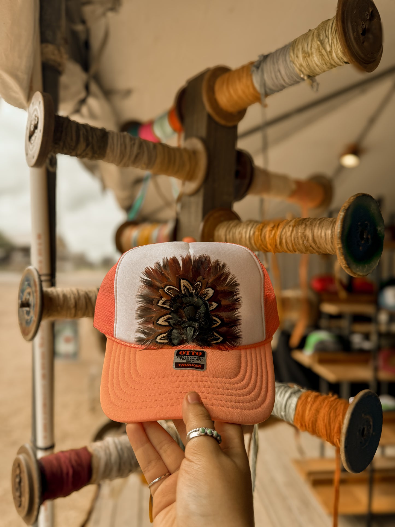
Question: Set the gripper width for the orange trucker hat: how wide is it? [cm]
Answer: About 19 cm.

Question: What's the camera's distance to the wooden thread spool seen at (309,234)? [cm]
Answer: I'd say 56 cm.

